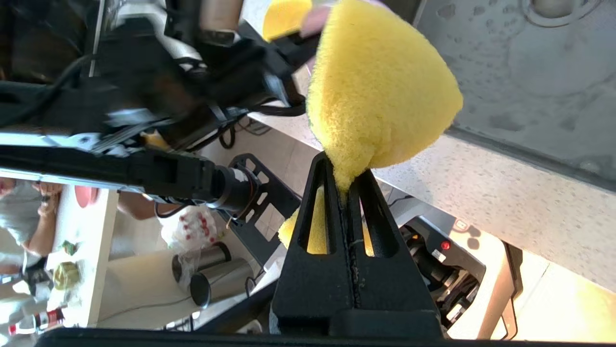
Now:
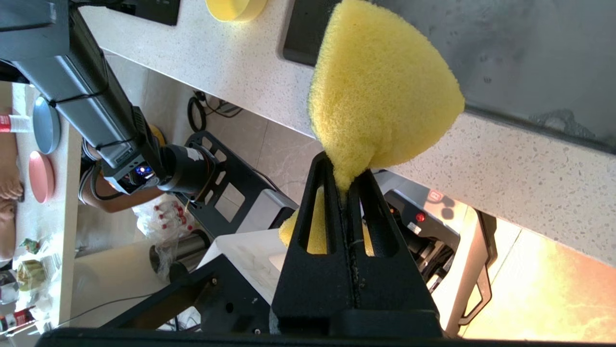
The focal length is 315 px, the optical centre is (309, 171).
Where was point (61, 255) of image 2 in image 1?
[96, 259]
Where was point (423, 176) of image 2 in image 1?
[462, 211]
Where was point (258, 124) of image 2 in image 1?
[285, 143]
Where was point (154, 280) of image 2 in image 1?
[175, 289]
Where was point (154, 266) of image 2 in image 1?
[175, 275]
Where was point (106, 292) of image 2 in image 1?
[130, 298]
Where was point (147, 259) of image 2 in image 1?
[169, 268]
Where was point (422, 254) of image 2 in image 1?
[446, 282]
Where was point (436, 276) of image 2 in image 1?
[459, 306]
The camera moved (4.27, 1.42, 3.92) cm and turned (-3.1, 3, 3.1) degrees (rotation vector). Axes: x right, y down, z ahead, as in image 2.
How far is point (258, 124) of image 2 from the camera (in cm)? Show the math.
Same point in image 1: (285, 143)
Lens distortion: small
Without the rotation = (285, 143) rotated by (3.1, -3, -3.1) degrees = (266, 127)
Disparity in x = 266 - 258 = 8 px, too small to triangulate
Depth by eye ≈ 171.5 cm
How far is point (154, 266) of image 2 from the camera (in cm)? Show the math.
Same point in image 1: (175, 275)
Lens distortion: small
Without the rotation = (175, 275) rotated by (3.1, -3, -3.1) degrees = (163, 266)
Disparity in x = 163 - 154 = 9 px, too small to triangulate
Depth by eye ≈ 185.8 cm
